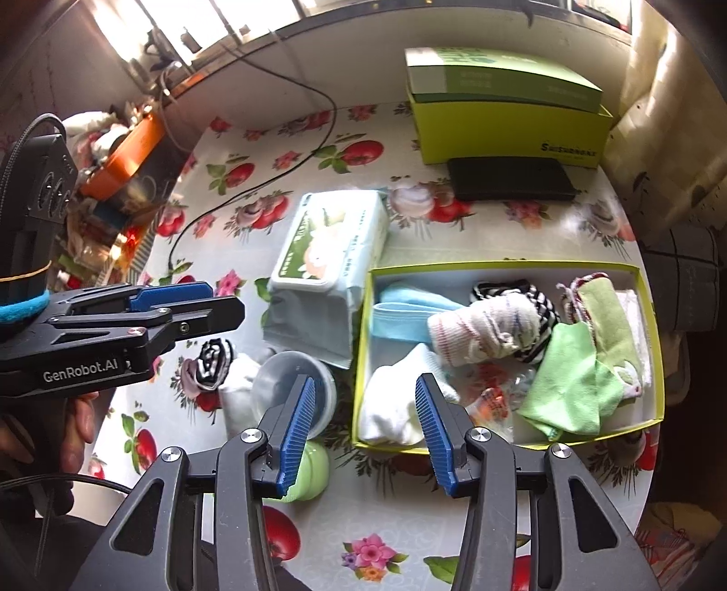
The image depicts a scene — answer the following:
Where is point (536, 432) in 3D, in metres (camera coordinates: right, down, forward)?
(0.137, 0.098, 0.174)

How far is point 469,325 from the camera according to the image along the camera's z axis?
18.4 cm

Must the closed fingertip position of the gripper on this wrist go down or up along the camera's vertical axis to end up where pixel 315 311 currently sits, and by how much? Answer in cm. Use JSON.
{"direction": "up", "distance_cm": 3.4}

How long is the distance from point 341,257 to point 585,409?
0.229 metres

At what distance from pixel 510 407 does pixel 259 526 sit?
7.70 inches

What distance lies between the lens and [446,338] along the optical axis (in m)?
0.190

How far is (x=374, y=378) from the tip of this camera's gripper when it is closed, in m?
0.091

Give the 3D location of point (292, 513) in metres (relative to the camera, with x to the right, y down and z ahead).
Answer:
(-0.068, 0.199, 0.212)

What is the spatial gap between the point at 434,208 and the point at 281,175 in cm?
26.2

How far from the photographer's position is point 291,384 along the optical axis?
0.204 m

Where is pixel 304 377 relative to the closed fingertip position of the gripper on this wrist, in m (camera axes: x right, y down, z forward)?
(-0.026, -0.007, -0.014)

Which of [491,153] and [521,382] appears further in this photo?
[491,153]

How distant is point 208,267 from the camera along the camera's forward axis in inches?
14.65

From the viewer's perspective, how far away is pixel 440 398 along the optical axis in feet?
0.329

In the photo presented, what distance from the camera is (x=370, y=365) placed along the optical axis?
234mm

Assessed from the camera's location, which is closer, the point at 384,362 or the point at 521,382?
the point at 521,382

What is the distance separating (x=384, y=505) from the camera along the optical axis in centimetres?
19.8

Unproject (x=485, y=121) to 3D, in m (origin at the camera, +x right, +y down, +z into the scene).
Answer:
(0.146, -0.223, 0.255)

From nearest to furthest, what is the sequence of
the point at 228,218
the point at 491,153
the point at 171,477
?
1. the point at 171,477
2. the point at 491,153
3. the point at 228,218

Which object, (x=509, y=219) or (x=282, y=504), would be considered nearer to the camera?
(x=282, y=504)

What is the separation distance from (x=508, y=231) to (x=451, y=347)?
165 millimetres

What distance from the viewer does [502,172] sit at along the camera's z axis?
28.6cm

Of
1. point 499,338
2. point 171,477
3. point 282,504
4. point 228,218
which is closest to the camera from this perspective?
point 171,477

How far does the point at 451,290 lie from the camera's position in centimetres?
24.7

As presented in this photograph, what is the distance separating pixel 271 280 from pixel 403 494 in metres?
0.219

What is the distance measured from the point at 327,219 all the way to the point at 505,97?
24.9 centimetres

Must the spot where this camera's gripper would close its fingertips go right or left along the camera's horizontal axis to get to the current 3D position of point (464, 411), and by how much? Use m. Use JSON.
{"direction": "right", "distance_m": 0.037}
